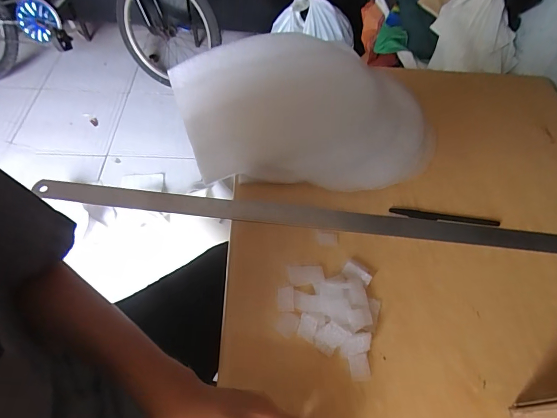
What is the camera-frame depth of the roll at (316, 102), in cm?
53.0
